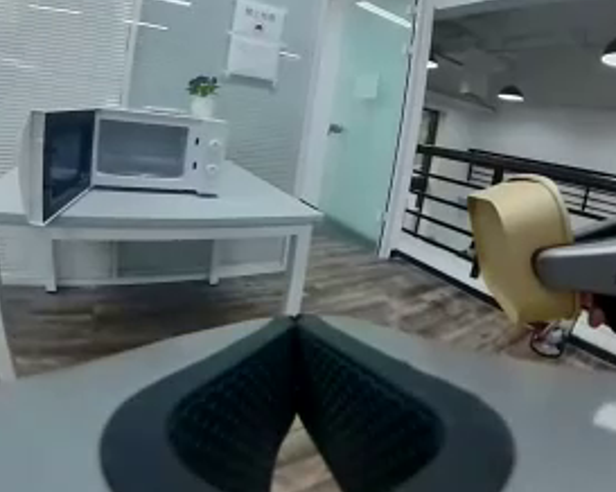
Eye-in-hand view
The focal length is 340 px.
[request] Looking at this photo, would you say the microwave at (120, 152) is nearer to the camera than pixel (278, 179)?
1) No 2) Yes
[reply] 2
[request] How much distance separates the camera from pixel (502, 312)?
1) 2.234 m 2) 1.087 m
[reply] 1
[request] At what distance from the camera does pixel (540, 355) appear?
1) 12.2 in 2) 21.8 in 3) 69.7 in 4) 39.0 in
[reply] 3
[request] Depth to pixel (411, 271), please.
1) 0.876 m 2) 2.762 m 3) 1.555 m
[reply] 2
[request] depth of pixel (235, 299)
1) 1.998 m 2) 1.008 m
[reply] 1
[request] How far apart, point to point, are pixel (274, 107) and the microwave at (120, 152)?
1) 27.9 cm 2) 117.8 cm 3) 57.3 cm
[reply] 2
